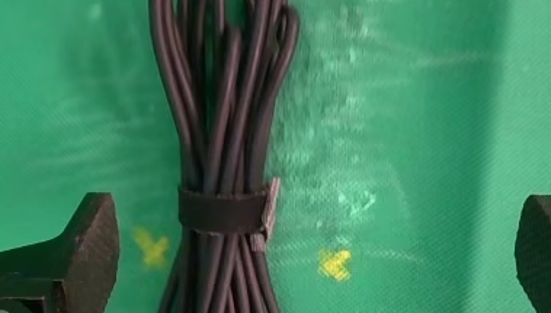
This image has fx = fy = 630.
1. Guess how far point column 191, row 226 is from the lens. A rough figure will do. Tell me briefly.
Point column 191, row 226 sits about 193 millimeters away.
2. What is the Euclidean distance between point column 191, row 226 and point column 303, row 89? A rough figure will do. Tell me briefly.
My estimate is 56 millimeters.
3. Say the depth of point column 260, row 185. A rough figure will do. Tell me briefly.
It's roughly 197 millimeters from the lens.
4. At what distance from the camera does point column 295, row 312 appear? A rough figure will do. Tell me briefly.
Estimated at 221 millimeters.
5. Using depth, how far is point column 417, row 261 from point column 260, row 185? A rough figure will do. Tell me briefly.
It comes to 62 millimeters.
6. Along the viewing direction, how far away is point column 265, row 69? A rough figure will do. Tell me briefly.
The depth is 185 millimeters.
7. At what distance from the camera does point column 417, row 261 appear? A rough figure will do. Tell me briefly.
Roughly 214 millimeters from the viewpoint.
